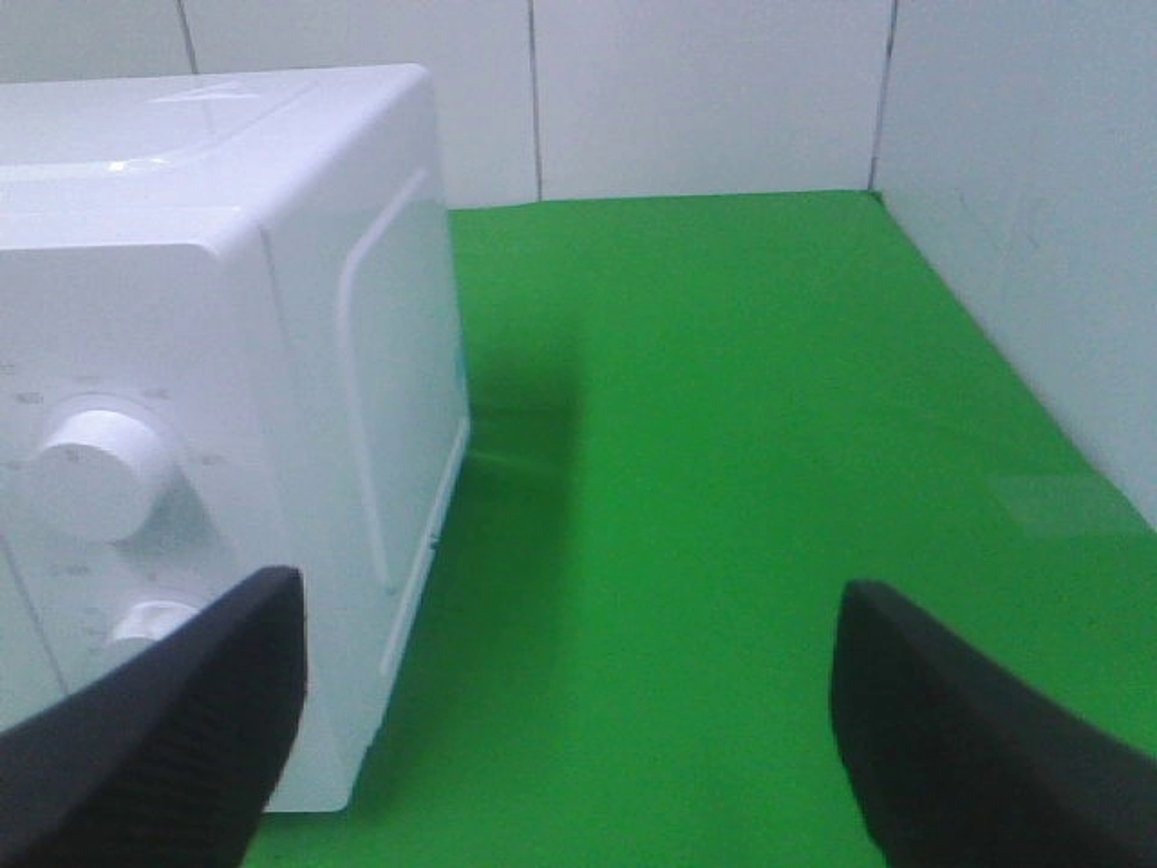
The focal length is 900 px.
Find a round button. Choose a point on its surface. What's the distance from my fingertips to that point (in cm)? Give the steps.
Where the fingertips would meet: pixel (581, 637), depth ≈ 12.0 cm
Round button: pixel (98, 474), depth ≈ 25.9 cm
Forward = object depth - fingertip depth = 25.9 - 12.0 = 13.9 cm
Right of the fingertips ≈ -13.7 cm
Down from the fingertips ≈ -1.1 cm
Distance = sqrt(forward^2 + right^2 + down^2) = sqrt(13.9^2 + (-13.7)^2 + (-1.1)^2) = 19.5 cm
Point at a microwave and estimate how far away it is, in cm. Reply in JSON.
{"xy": [235, 371], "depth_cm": 26.2}
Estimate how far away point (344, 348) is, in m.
0.34
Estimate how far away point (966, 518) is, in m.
0.52
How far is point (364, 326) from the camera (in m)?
0.37
